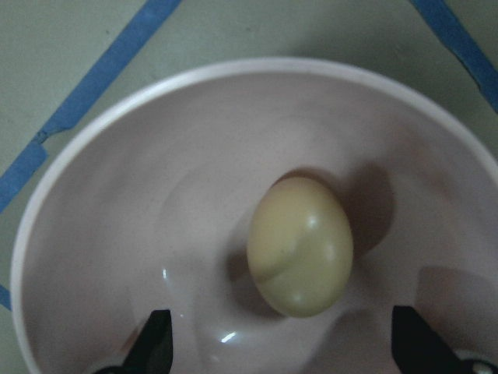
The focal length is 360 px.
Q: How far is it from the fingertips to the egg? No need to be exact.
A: ~44 mm
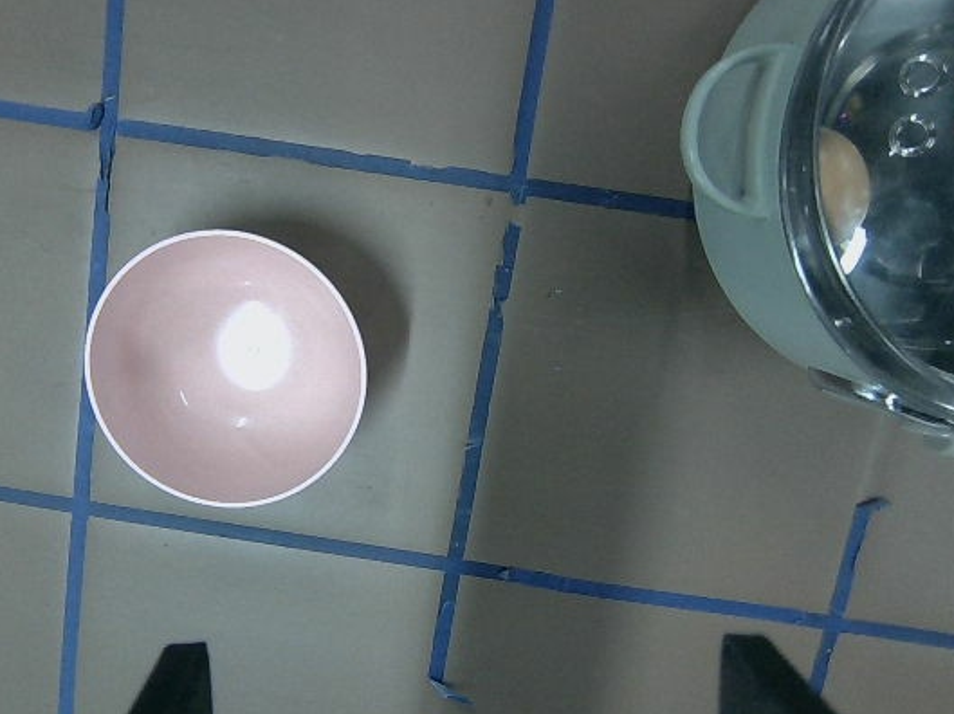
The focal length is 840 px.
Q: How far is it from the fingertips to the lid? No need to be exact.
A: ~391 mm
